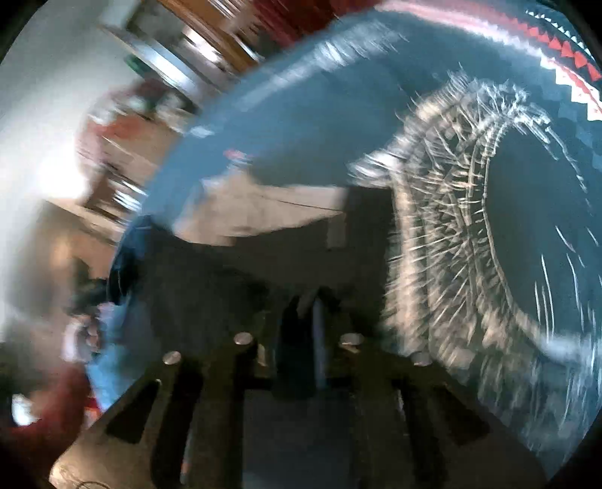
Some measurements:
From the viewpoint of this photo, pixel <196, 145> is 610 millimetres away.
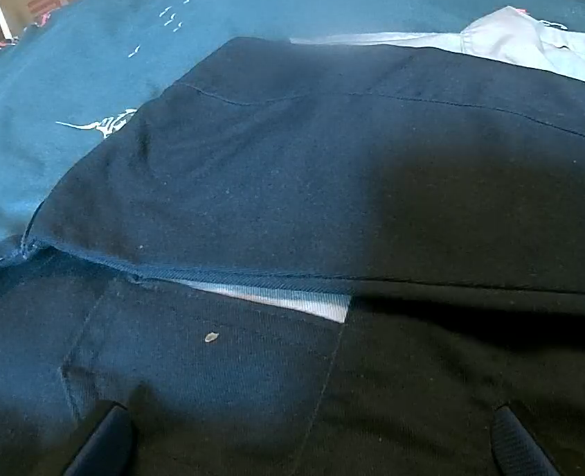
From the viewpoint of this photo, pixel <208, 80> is 225 millimetres away.
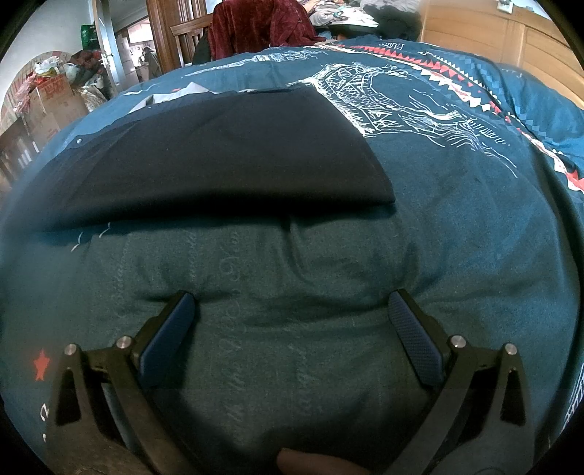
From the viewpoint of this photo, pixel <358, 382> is 72 millimetres away.
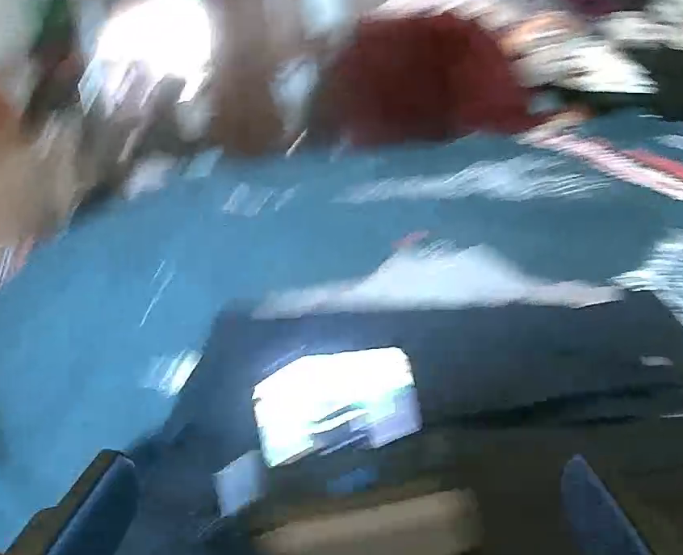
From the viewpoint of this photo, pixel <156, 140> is 2198 millimetres away.
